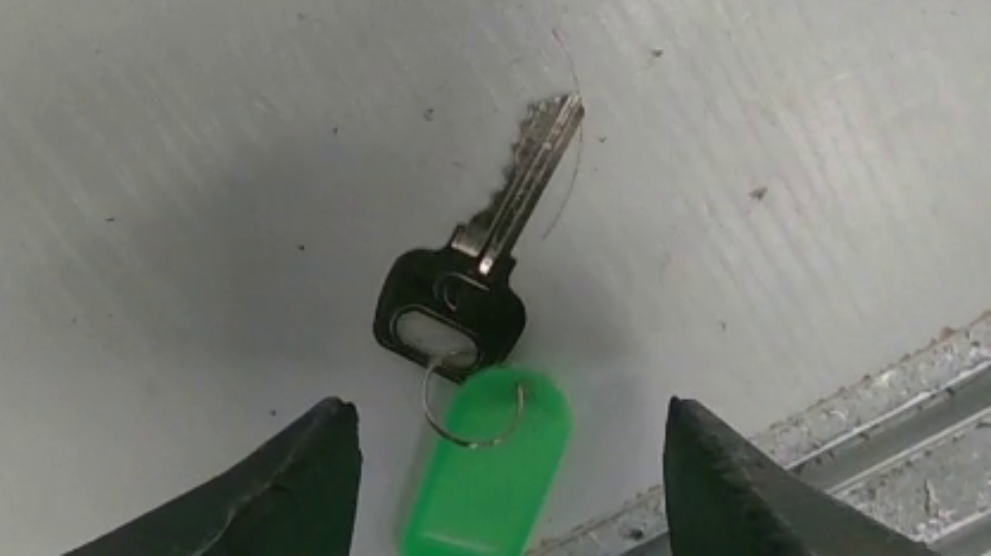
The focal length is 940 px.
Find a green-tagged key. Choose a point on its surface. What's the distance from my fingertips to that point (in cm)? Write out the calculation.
Where the fingertips would meet: at (514, 417), depth ≈ 14.9 cm
Green-tagged key: at (478, 502), depth ≈ 16.7 cm
Forward = object depth − fingertip depth = 16.7 − 14.9 = 1.8 cm
Right of the fingertips ≈ -0.6 cm
Down from the fingertips ≈ 1.8 cm
Straight-line distance = √(forward² + right² + down²) = √(1.8² + (-0.6)² + 1.8²) = 2.6 cm
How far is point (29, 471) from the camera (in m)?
0.167
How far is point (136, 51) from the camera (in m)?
0.146
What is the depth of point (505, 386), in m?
0.162
